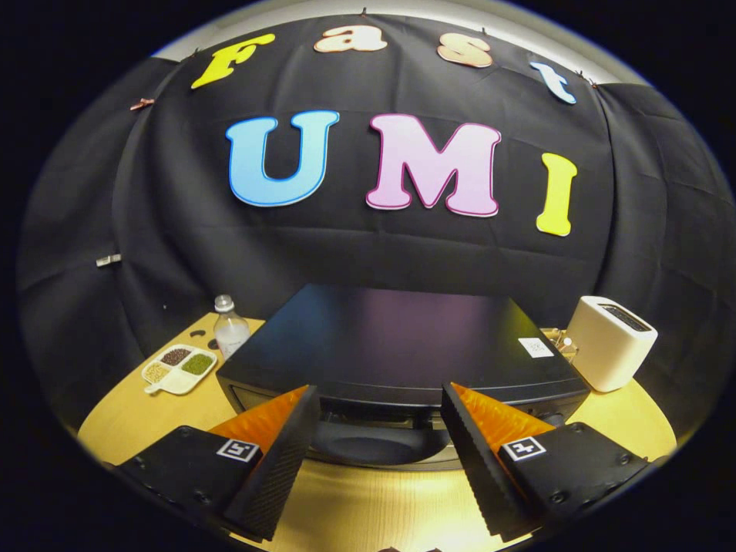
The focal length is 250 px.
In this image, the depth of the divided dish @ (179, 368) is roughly 37.5 centimeters.
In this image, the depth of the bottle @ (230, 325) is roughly 32.8 centimeters.
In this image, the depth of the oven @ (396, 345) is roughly 21.9 centimeters.
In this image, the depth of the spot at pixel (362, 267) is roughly 67.7 centimeters.
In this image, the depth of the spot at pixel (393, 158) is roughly 58.7 centimeters.
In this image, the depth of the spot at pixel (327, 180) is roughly 60.3 centimeters.
